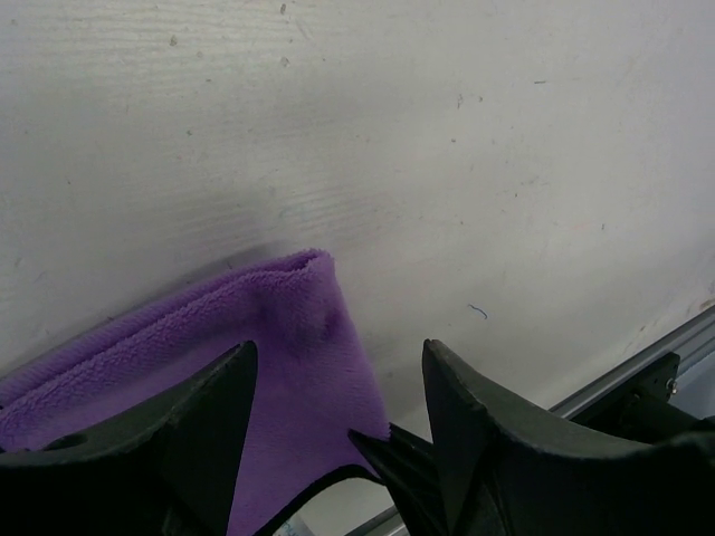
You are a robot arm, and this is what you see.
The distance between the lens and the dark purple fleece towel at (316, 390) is 203 mm.
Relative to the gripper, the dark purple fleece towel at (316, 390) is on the left.
